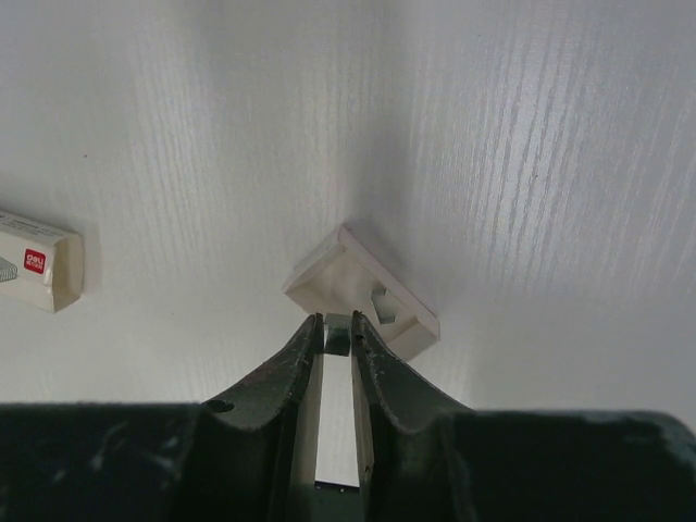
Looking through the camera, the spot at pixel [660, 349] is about 16cm away.
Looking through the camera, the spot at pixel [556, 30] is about 12cm away.
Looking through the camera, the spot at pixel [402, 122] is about 14cm away.
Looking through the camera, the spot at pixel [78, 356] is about 20cm away.
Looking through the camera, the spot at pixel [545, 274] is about 15cm away.
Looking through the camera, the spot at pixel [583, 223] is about 14cm away.
